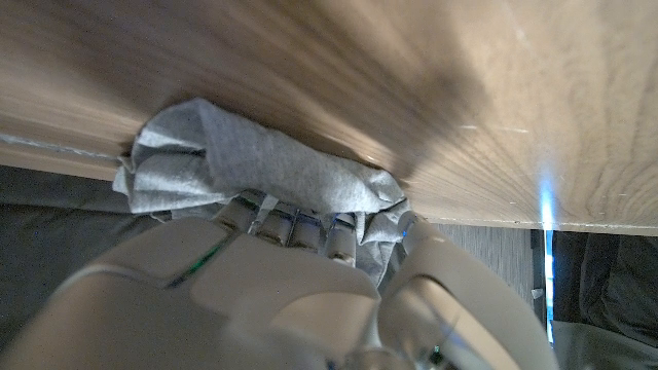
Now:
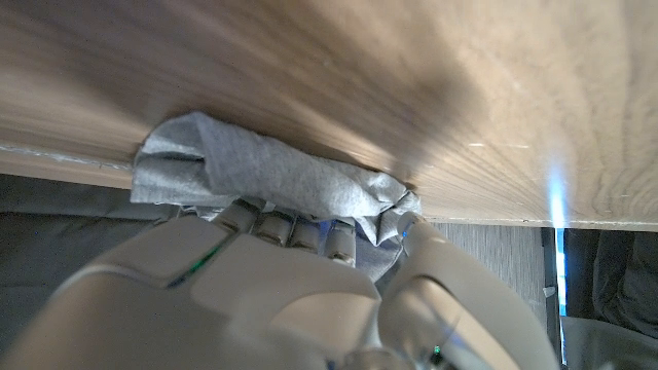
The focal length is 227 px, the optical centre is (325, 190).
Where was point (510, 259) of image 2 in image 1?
[501, 260]
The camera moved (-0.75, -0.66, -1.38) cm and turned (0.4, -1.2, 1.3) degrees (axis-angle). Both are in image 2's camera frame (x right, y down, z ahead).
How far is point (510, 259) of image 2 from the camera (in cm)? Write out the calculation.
Same point in image 1: (501, 260)
Lens distortion: small
With the camera's turn undone = (501, 260) rotated by (-0.4, 1.2, -1.3) degrees = (511, 259)
Parallax in x = 511 - 510 = 1 px, too small to triangulate
Depth by eye ≈ 162.5 cm
